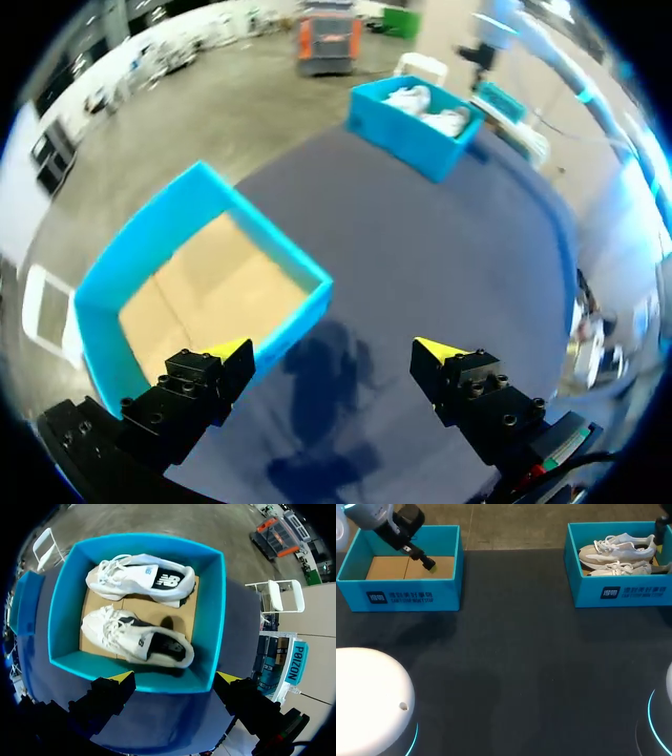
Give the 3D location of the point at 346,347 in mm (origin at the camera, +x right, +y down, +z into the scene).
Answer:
(19, 142, 332)

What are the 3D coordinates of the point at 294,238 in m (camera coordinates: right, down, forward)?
(-0.073, -0.034, 0.406)

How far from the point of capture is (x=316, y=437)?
0.27 metres

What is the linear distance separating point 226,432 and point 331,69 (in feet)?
12.01

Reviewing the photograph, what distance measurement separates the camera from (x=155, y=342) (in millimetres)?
289

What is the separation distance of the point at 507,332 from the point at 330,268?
405 mm

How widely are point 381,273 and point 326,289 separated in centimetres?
18.7

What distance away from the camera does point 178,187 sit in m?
0.28

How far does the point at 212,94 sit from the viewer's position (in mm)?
2182

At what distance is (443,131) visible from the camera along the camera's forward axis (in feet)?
1.59

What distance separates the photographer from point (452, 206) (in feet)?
1.56

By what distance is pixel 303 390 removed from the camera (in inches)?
11.75

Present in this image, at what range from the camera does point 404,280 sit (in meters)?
0.39

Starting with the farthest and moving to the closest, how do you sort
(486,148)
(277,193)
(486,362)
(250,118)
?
(250,118), (486,148), (277,193), (486,362)

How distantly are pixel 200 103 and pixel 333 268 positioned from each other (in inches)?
127.35

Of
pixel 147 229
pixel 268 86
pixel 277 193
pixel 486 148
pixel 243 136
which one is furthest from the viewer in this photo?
pixel 268 86

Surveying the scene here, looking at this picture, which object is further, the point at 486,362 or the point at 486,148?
the point at 486,148

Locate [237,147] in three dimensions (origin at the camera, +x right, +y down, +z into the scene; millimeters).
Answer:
(-831, -951, 1625)

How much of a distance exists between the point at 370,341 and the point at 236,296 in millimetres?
236

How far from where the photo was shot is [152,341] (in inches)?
11.33

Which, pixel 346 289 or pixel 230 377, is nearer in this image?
pixel 230 377

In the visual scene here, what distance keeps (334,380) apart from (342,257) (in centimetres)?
21.1

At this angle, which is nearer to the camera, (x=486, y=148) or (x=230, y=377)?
(x=230, y=377)
